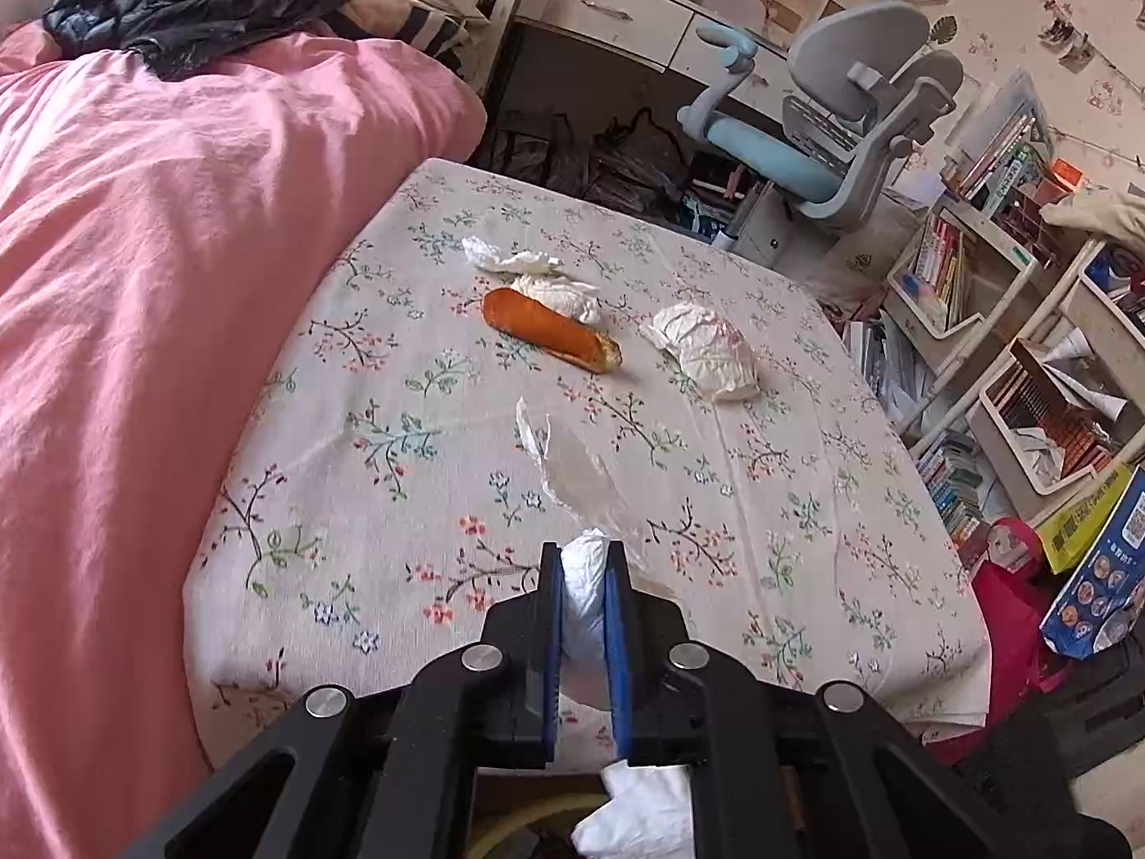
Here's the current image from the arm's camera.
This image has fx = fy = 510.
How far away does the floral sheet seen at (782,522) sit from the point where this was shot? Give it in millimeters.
about 288 mm
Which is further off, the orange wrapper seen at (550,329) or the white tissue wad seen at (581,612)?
the orange wrapper
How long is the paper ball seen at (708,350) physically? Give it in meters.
about 0.091 m
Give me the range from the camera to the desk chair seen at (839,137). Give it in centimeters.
about 76.7 cm
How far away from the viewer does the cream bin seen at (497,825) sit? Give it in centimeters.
about 25.8 cm
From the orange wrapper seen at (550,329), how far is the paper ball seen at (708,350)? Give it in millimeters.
about 115 mm
